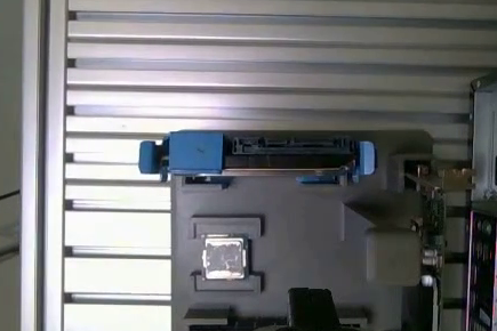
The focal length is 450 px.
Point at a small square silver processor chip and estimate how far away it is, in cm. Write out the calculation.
Pixel: (225, 252)
Endpoints: (202, 257), (246, 257)
Apparent span = 246 − 202 = 44 px
Actual span ≈ 3.4 cm
Distance from the camera = focal length × actual span ÷ apparent span = 450 × 3.4 ÷ 44 = 34.8 cm
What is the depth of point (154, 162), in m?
0.217
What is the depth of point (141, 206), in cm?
37.6
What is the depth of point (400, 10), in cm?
37.7
